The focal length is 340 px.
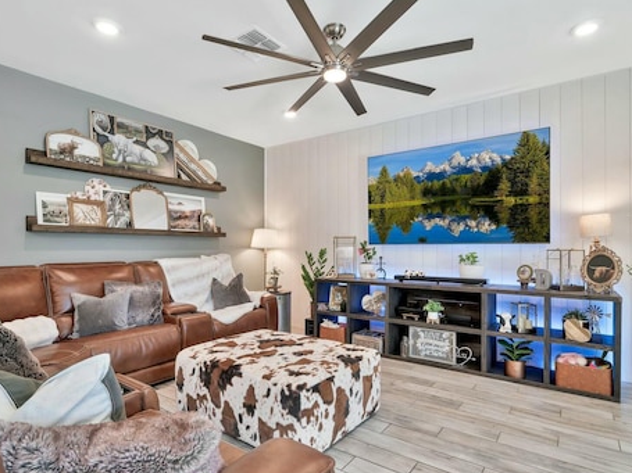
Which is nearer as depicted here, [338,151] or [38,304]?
[38,304]

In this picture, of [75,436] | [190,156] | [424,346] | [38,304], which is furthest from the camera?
[190,156]

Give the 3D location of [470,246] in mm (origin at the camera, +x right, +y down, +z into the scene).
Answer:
(1591, 106, 3468)

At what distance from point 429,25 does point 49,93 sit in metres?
3.22

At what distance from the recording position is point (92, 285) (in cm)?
306

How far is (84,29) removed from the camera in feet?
8.07

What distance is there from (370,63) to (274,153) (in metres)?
3.09

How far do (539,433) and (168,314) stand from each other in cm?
298

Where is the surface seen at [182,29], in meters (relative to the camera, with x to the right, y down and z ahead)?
(-0.90, -1.41, 2.44)

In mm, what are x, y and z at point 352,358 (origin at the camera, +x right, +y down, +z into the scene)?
(235, 783, 2143)

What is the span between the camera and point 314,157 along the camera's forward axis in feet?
15.2

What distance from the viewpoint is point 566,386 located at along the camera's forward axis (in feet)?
8.50

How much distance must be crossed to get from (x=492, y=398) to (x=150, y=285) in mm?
3063

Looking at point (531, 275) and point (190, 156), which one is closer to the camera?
point (531, 275)

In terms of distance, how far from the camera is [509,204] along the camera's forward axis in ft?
10.6

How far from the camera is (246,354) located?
2195 millimetres

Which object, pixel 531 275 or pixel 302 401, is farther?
pixel 531 275

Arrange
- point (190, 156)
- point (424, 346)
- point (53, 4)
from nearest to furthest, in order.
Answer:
point (53, 4), point (424, 346), point (190, 156)

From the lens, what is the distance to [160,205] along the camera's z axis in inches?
153

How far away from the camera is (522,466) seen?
1.69 m

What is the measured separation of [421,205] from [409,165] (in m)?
0.48

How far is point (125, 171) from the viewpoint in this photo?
3.57m

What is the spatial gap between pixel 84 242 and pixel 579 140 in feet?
15.3
